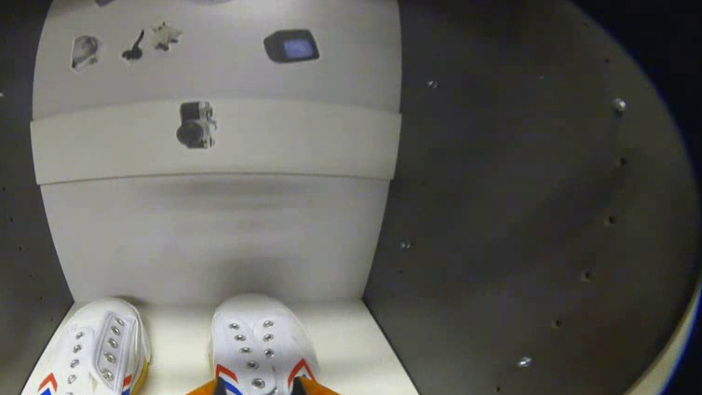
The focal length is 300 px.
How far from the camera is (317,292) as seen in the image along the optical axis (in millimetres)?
316

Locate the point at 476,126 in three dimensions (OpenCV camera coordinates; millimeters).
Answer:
(87, -58, 191)

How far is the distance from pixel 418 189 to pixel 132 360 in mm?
271

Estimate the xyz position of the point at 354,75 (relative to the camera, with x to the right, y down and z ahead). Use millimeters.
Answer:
(11, -128, 262)

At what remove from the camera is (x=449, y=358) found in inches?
7.42

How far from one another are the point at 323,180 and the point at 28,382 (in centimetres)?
34.5

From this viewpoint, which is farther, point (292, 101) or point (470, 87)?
point (292, 101)

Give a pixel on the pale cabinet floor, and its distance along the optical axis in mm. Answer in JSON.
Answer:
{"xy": [374, 376], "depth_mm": 225}

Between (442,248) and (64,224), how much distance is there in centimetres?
33.5

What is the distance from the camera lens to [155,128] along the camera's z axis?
8.29 inches

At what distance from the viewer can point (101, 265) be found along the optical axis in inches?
8.66

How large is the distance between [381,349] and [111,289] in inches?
11.50

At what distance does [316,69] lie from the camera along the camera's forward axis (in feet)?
0.820

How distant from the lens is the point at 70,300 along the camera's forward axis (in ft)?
0.678

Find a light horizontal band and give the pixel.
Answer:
(223, 139)

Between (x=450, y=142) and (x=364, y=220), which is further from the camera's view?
(x=364, y=220)

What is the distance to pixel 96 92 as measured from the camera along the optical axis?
181 millimetres

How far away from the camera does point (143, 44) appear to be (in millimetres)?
190
